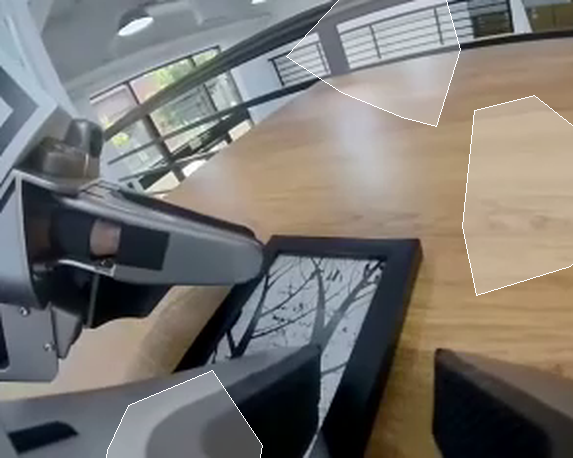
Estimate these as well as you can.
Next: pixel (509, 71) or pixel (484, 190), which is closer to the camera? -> pixel (484, 190)
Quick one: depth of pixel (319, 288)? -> 6.6 inches
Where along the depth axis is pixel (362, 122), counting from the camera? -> 15.1 inches
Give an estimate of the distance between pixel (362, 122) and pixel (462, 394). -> 14.8 inches
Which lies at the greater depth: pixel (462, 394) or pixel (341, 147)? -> pixel (341, 147)
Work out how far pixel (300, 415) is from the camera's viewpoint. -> 3.5 inches
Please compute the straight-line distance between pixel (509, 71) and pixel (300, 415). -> 20.0 inches
